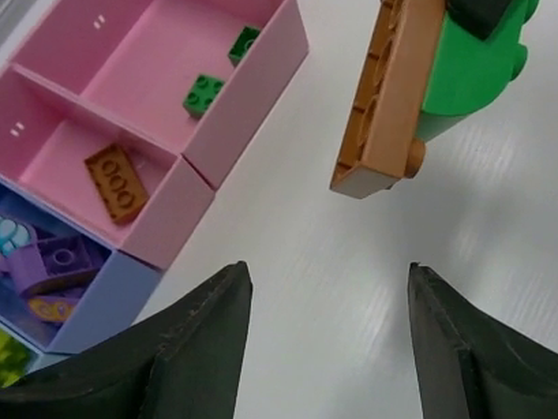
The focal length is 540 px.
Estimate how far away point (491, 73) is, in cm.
12.1
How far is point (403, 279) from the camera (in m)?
0.39
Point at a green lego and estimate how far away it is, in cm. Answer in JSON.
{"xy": [472, 71], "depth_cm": 12.0}
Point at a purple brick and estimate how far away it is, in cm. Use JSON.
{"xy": [60, 262], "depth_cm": 37.2}
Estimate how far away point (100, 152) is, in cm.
42.7
